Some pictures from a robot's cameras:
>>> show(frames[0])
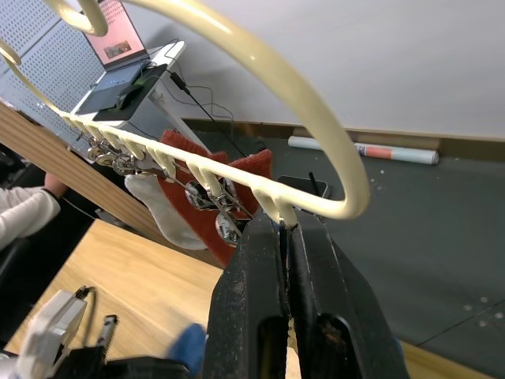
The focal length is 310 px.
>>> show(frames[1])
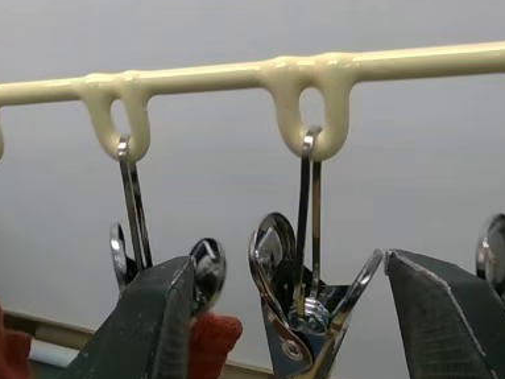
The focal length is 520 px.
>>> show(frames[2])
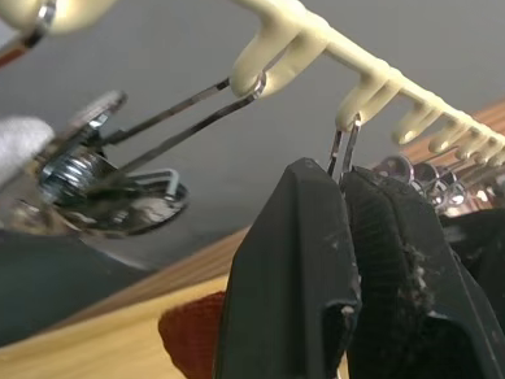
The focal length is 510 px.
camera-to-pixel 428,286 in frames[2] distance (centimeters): 6.4
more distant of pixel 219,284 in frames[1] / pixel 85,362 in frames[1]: pixel 219,284 in frames[1]
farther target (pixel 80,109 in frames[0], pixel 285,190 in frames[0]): pixel 80,109 in frames[0]
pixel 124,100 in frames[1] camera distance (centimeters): 14.8
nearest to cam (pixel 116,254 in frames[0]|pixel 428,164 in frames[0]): pixel 116,254 in frames[0]
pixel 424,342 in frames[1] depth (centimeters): 8.6
